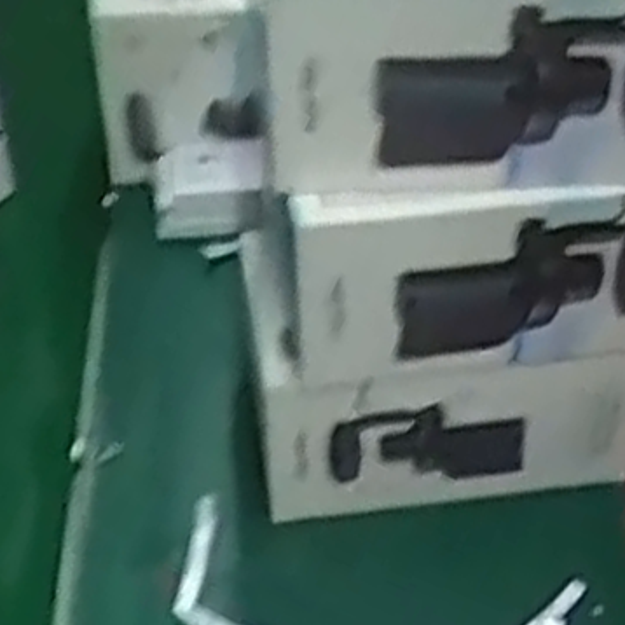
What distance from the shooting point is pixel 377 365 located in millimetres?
784

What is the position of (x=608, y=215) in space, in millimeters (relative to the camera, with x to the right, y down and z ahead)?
(158, -52, 739)

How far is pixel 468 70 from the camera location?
2.237 feet

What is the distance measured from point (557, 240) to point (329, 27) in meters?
0.18

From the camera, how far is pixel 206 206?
3.576 feet

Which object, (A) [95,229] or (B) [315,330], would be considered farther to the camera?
(A) [95,229]

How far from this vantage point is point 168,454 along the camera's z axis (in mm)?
886

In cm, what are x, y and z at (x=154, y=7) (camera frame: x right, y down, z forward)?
(-11.4, -22.0, 104.1)

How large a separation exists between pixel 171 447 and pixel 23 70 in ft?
4.38

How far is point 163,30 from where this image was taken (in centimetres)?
104.6

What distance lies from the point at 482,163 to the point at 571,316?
115 mm

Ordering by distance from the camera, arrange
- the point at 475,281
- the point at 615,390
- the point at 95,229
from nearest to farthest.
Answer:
the point at 475,281, the point at 615,390, the point at 95,229

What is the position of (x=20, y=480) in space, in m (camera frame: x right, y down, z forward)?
(-0.220, 0.128, 1.054)

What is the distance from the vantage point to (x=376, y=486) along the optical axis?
2.813 feet

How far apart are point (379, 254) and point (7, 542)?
43.0cm

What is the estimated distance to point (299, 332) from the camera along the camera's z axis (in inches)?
30.71

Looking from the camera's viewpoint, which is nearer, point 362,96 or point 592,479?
point 362,96

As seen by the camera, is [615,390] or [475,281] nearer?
[475,281]

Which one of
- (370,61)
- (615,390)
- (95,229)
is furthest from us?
(95,229)

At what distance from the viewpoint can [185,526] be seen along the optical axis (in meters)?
0.85

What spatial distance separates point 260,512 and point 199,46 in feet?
1.23

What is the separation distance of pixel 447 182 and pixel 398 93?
63 millimetres

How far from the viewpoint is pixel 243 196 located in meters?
1.07
